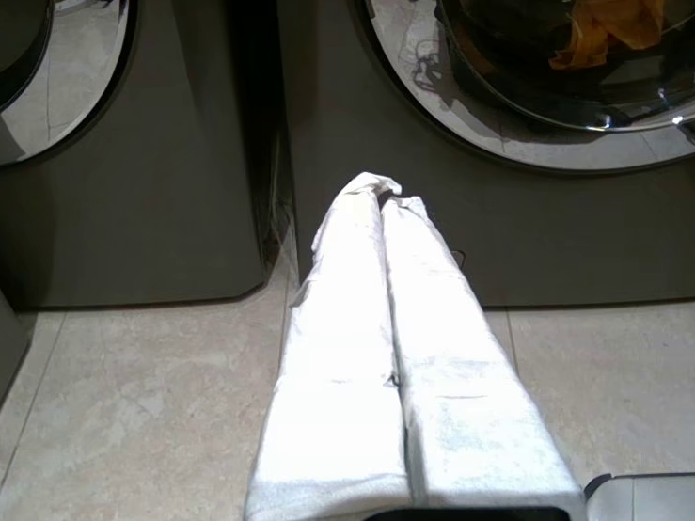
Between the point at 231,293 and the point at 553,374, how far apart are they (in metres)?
0.482

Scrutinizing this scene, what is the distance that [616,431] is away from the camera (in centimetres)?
83.5

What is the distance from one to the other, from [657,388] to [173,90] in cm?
74.5

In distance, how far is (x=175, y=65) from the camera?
62.6cm

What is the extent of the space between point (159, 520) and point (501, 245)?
0.555 meters

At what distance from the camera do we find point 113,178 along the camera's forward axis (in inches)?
28.89

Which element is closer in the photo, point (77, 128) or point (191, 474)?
point (77, 128)

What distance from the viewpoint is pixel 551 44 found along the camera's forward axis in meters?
0.624

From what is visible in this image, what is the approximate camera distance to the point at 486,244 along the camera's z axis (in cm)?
82.5

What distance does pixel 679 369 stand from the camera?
89.3cm

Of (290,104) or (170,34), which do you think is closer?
(170,34)

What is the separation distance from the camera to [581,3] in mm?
582

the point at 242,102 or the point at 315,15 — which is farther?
the point at 242,102

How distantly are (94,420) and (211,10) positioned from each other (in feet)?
1.858

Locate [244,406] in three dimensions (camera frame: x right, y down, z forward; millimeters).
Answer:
(-144, 201, 853)

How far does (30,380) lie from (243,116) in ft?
1.656

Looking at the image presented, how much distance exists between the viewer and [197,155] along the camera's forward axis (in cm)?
72.3

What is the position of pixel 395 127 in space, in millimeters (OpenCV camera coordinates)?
(51, -146, 673)

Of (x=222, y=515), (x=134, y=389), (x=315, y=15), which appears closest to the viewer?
(x=315, y=15)

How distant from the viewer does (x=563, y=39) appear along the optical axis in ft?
2.044

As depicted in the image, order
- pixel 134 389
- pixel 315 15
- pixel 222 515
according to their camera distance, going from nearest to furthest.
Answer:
pixel 315 15, pixel 222 515, pixel 134 389

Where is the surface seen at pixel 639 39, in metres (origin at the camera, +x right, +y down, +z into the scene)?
(0.297, -0.225, 0.633)

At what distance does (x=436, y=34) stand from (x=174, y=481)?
61.8 centimetres
